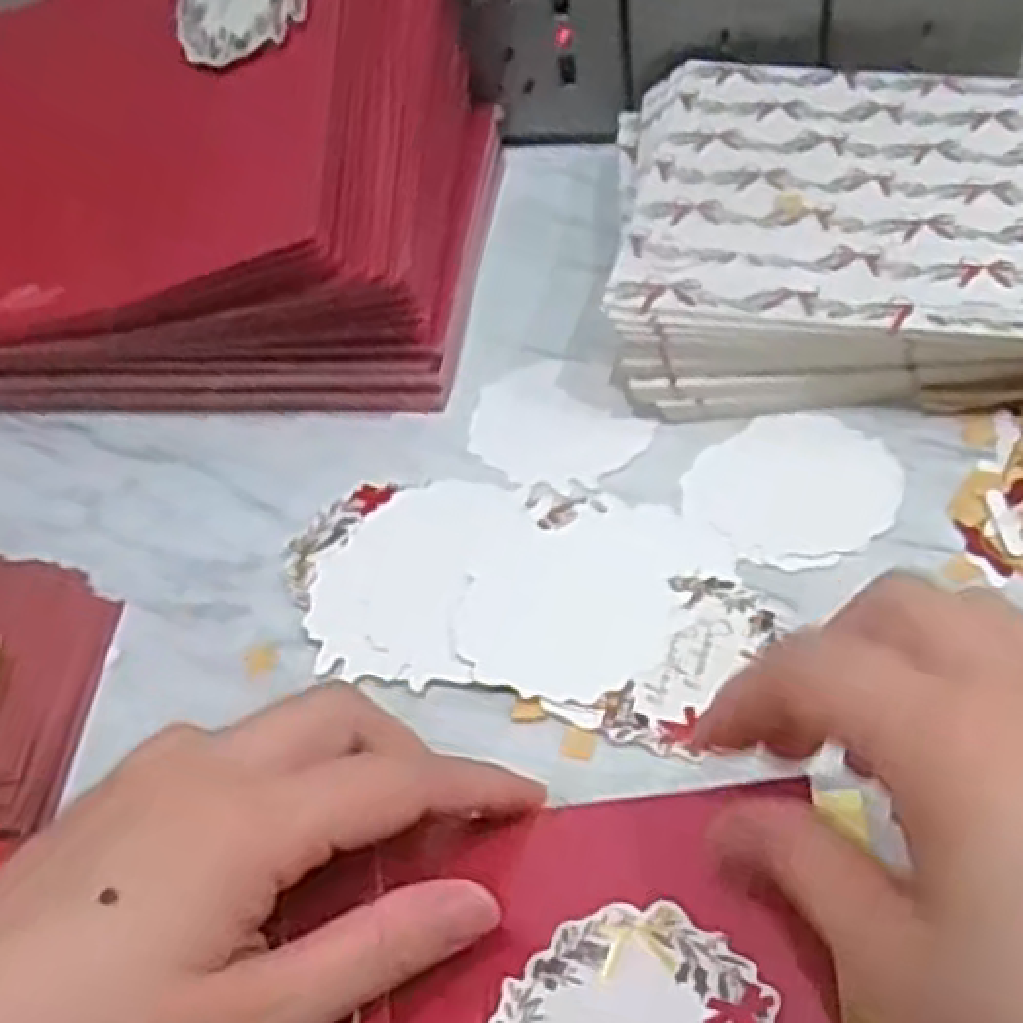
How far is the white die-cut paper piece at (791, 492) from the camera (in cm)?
41.7
